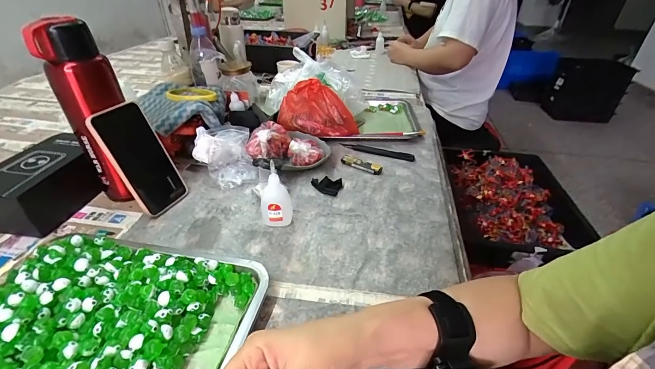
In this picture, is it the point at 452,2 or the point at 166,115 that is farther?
the point at 452,2

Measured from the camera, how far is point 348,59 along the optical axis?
1222 mm

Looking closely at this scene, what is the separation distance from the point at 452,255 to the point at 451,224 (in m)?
0.064

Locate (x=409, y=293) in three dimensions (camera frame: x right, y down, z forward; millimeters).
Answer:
(96, 128, 378)

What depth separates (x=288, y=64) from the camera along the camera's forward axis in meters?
0.960

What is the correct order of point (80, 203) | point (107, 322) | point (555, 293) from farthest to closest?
point (80, 203)
point (107, 322)
point (555, 293)

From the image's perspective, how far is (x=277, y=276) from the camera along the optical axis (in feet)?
1.313

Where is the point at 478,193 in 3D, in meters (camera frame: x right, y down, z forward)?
(0.409, 0.024, 0.873)

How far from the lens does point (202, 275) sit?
368mm

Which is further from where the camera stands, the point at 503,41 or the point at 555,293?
the point at 503,41

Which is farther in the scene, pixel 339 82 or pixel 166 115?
pixel 339 82

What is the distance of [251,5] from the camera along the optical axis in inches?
84.89

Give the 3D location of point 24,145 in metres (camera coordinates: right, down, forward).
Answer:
(-0.623, -0.080, 0.660)

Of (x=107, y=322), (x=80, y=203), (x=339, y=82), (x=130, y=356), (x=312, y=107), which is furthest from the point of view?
(x=339, y=82)

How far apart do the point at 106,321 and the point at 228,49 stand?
866 mm

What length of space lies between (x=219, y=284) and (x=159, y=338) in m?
0.083

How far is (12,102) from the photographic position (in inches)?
32.94

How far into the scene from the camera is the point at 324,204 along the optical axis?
0.513 metres

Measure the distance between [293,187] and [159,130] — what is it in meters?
0.252

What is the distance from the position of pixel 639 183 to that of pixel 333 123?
6.241ft

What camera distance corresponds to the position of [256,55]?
0.980m

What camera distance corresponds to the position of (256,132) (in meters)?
0.600

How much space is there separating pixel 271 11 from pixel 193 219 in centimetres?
212.6
